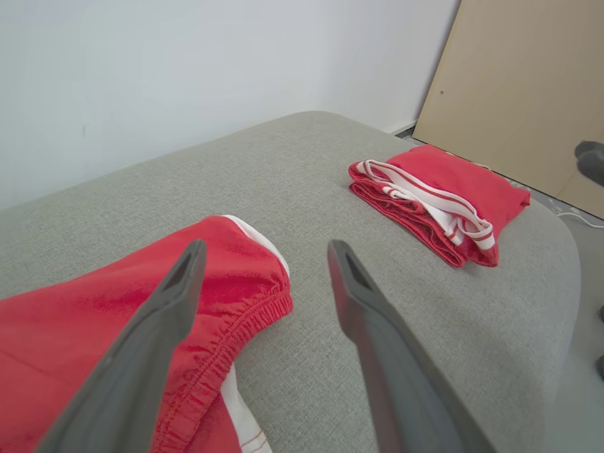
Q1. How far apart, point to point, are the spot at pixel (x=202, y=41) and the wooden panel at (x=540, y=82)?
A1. Approx. 113.8 centimetres

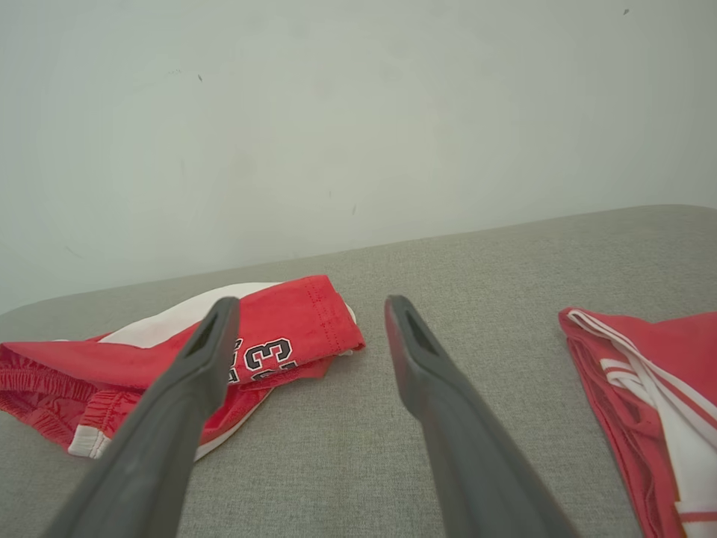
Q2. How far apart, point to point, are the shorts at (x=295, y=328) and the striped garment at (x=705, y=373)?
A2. Approx. 22.8 centimetres

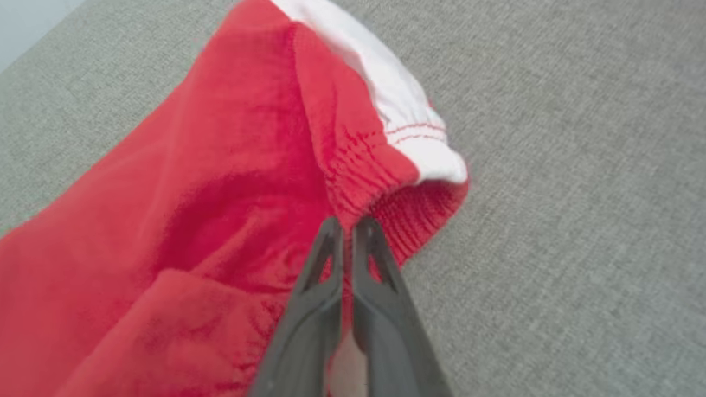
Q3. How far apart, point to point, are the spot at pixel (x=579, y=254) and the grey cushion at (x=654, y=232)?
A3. Approx. 2.3 centimetres

